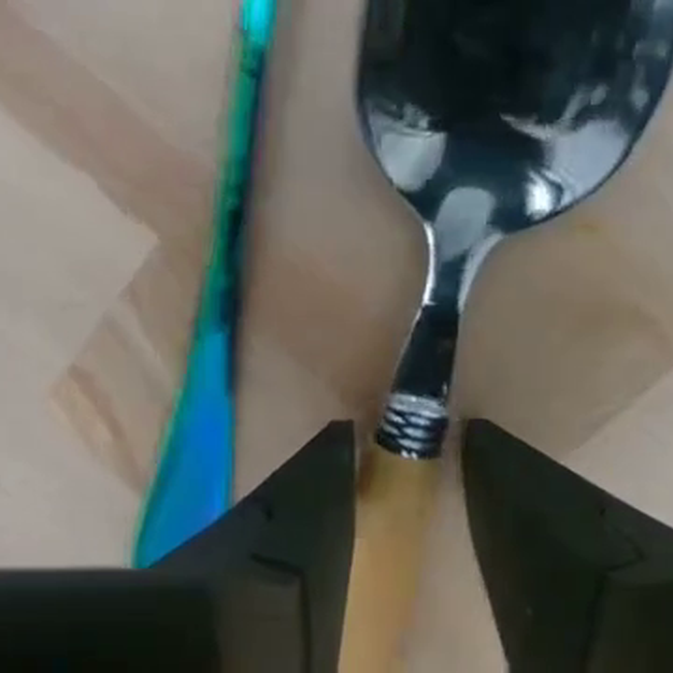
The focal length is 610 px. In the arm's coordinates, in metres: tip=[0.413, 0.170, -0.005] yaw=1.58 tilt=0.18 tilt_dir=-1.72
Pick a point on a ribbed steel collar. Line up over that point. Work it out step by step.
Ribbed steel collar: at (412, 429)
Spot straight below the gripper: (420, 441)
Gap right in the picture ≈ -0.002 m
Gap up in the picture ≈ 0.005 m
Picture right, in the arm's axes = (cos(yaw), sin(yaw)) = (cos(1.58), sin(1.58)) = (-0.009, 1.000)
Picture up, in the arm's axes = (-sin(yaw), cos(yaw)) = (-1.000, -0.009)
Move = gap right * picture right + gap up * picture up = -0.002 * (-0.009, 1.000) + 0.005 * (-1.000, -0.009) = (-0.005, -0.002) m
New position = tip + move = (0.413, 0.170) + (-0.005, -0.002) = (0.408, 0.168) m
Length of the move = sqrt((-0.005)^2 + (-0.002)^2) = 0.005 m
Already lined up (within 0.02 m)? 0.005 < 0.02, so yes
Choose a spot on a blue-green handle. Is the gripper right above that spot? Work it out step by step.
Blue-green handle: at (208, 356)
Spot straight below the gripper: (420, 441)
Gap right in the picture ≈ -0.039 m
Gap up in the picture ≈ 0.014 m
Picture right, in the arm's axes = (cos(yaw), sin(yaw)) = (cos(1.58), sin(1.58)) = (-0.009, 1.000)
Picture up, in the arm's axes = (-sin(yaw), cos(yaw)) = (-1.000, -0.009)
Move = gap right * picture right + gap up * picture up = -0.039 * (-0.009, 1.000) + 0.014 * (-1.000, -0.009) = (-0.014, -0.039) m
New position = tip + move = (0.413, 0.170) + (-0.014, -0.039) = (0.399, 0.131) m
Length of the move = sqrt((-0.014)^2 + (-0.039)^2) = 0.041 m
Lined up (within 0.02 m)? 0.041 >= 0.02, so no
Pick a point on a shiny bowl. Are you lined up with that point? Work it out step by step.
Shiny bowl: at (518, 94)
Spot straight below the gripper: (420, 441)
Gap right in the picture ≈ 0.012 m
Gap up in the picture ≈ 0.058 m
Picture right, in the arm's axes = (cos(yaw), sin(yaw)) = (cos(1.58), sin(1.58)) = (-0.009, 1.000)
Picture up, in the arm's axes = (-sin(yaw), cos(yaw)) = (-1.000, -0.009)
Move = gap right * picture right + gap up * picture up = 0.012 * (-0.009, 1.000) + 0.058 * (-1.000, -0.009) = (-0.058, 0.011) m
New position = tip + move = (0.413, 0.170) + (-0.058, 0.011) = (0.355, 0.181) m
Length of the move = sqrt((-0.058)^2 + 0.011^2) = 0.059 m
Lined up (within 0.02 m)? 0.059 >= 0.02, so no
